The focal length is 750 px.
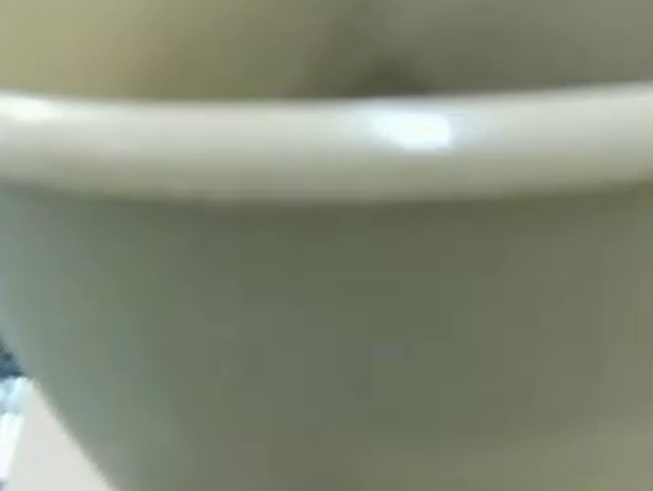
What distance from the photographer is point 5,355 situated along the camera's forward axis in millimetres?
636

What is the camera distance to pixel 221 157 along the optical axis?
0.044 m

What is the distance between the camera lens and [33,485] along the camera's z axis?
0.381 m

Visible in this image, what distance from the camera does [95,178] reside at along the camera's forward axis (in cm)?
4.6

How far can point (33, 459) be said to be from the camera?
0.395m

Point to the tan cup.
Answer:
(437, 372)

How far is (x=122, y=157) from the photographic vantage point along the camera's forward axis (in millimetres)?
46
